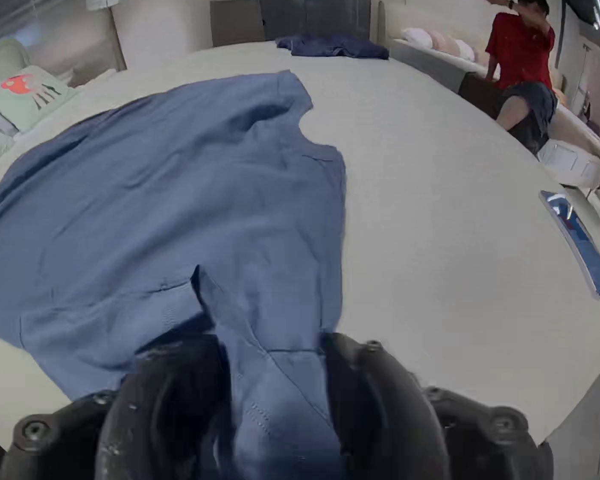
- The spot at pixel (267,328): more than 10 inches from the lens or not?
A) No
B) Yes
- A
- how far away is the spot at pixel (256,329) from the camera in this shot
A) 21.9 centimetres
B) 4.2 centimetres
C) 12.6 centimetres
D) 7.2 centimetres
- C
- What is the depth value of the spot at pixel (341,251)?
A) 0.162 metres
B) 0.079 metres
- A
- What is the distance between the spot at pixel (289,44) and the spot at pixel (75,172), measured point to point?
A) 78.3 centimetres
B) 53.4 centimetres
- A
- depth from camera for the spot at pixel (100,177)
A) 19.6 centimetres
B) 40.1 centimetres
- A
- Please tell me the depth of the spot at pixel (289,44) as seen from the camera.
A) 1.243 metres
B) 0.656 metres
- B
